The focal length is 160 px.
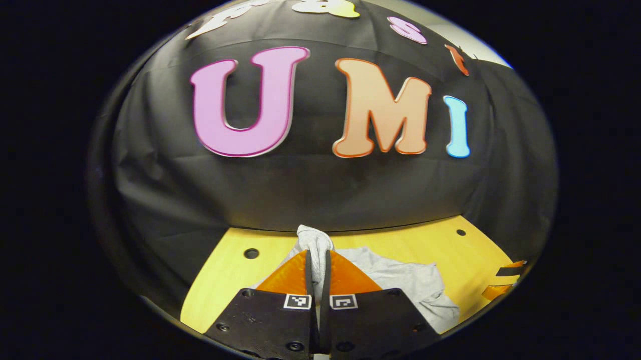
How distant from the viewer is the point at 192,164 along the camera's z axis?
0.36 m

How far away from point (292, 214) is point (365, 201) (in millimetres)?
237

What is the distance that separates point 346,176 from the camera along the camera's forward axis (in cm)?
44.7

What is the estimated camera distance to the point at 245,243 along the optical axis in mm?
480

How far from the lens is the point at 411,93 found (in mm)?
337

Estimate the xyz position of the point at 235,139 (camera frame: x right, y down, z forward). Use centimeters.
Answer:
(-21.7, -12.4, 35.5)

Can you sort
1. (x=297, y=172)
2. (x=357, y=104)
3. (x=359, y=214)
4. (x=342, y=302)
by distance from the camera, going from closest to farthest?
(x=342, y=302) < (x=357, y=104) < (x=297, y=172) < (x=359, y=214)

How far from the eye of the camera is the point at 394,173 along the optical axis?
454 mm

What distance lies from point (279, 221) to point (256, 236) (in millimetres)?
130

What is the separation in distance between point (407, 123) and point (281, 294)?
49.6 centimetres

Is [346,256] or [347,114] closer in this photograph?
[347,114]

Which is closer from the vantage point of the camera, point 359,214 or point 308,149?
point 308,149

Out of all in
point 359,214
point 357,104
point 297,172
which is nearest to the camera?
point 357,104

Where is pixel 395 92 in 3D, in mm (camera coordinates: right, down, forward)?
(205, -276, 337)

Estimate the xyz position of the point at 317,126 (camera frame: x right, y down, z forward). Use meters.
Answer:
(-0.006, -0.156, 0.373)

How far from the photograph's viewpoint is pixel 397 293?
5.7 centimetres

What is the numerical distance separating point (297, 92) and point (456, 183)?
687 mm

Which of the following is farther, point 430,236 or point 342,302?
point 430,236

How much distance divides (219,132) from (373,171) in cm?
44.6

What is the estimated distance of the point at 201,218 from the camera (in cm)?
46.7

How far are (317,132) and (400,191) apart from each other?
1.112 feet

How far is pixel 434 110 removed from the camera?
1.194 feet

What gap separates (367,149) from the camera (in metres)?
0.41
